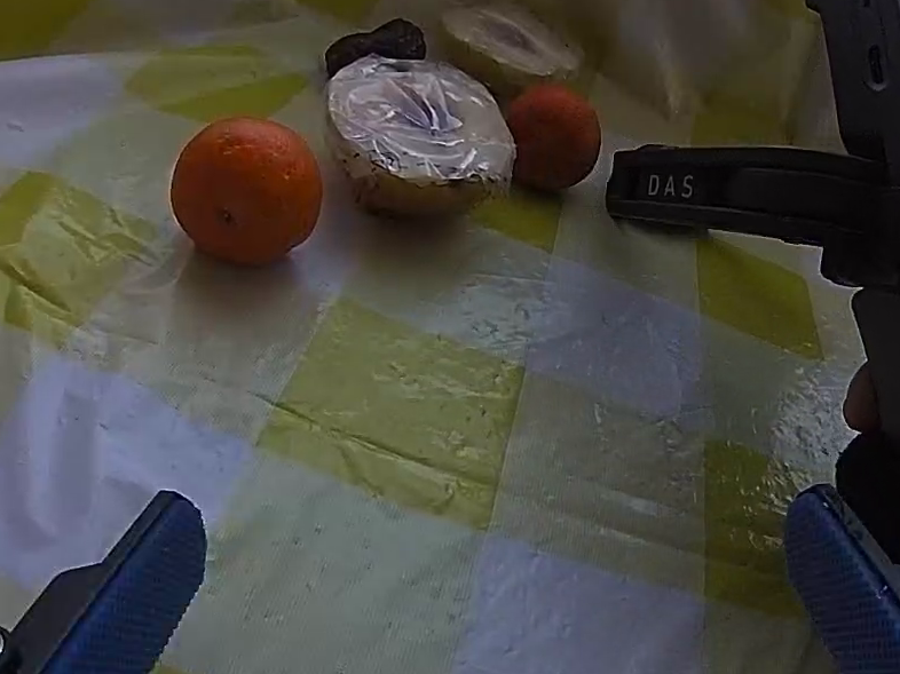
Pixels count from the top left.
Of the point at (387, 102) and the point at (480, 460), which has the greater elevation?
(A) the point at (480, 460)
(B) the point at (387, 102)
(B)
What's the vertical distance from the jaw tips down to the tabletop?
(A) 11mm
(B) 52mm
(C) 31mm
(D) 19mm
(C)
